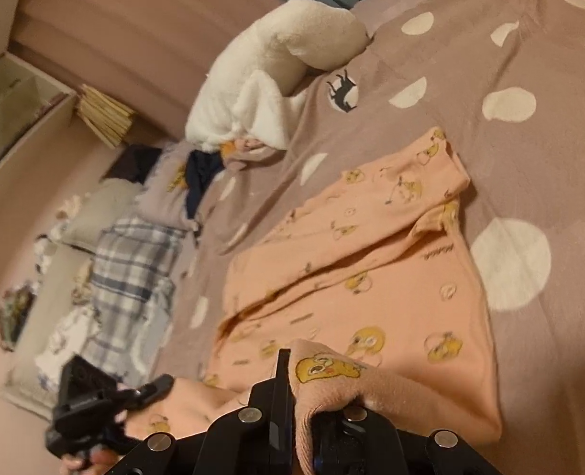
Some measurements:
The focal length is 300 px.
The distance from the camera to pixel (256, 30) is 47.4cm.
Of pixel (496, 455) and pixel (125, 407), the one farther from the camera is pixel (125, 407).
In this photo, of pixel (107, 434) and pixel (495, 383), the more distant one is pixel (107, 434).
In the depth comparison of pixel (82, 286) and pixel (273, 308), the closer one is pixel (273, 308).
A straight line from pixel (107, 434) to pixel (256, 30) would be 67.0cm long.
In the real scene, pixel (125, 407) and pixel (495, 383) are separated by 29.2cm, point to point.
